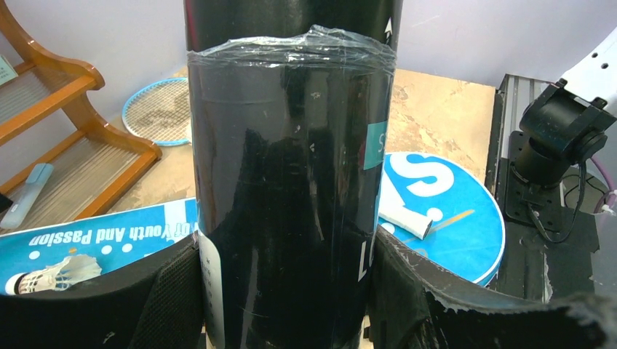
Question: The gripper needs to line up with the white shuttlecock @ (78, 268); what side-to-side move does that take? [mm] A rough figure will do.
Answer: From here, 257 mm to the left.

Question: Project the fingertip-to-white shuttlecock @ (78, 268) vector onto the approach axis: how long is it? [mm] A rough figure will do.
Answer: Approximately 78 mm.

